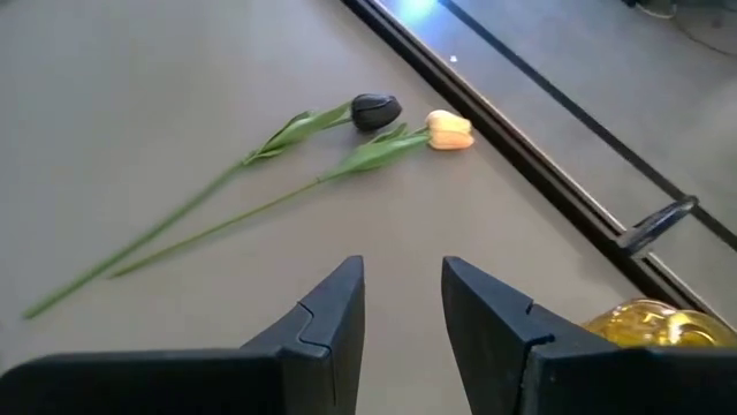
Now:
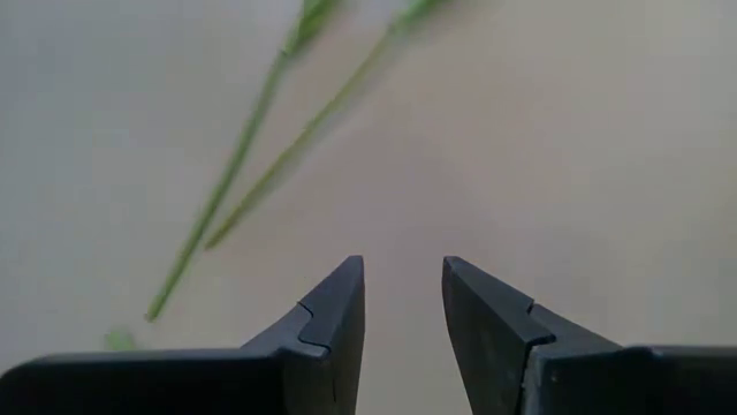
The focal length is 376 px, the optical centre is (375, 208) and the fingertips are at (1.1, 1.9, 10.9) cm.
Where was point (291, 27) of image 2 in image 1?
[254, 150]
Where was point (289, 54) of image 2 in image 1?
[245, 165]
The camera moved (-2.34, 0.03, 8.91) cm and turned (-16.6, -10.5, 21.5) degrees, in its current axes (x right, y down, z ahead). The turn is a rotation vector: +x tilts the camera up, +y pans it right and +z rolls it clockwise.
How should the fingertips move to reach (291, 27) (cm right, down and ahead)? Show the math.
In image 1: (254, 150)
Lens distortion: small
Corrected for the turn = (254, 150) rotated by (16.6, 10.5, -21.5) degrees = (286, 77)
Disparity in y = 77 - 27 = 50 px
Pixels from centre = 77 - 208 = -131 px
Depth = (focal length * move down - pixels from centre * move ahead) / disparity = (376 * 0.03 - (-131) * 8.91) / 50 = (11.28 - (-1167.21)) / 50 = 1178.49 / 50 = 23.6 cm
Right of the camera = (x - centre x) * depth / focal length = (291 - 375) * 23.6 / 376 = -5.3 cm
Down from the camera = (y - centre y) * depth / focal length = (27 - 208) * 23.6 / 376 = -11.4 cm
Offset = (right, down, depth) - fingertips = (-5.3, -11.4, 23.6) - (1.1, 1.9, 10.9) = (-6.4, -13.3, 12.7) cm
Would closing now pinch that exact spot? no
